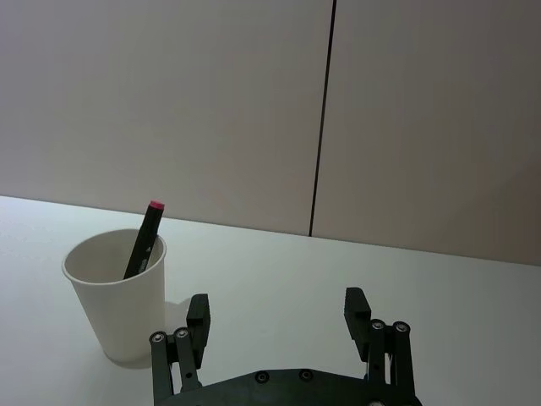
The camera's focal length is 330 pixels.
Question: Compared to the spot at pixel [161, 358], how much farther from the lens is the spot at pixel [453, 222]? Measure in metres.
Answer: 0.375m

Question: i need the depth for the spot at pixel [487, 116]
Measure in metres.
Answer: 0.421m

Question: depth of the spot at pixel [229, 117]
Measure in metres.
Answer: 0.490m

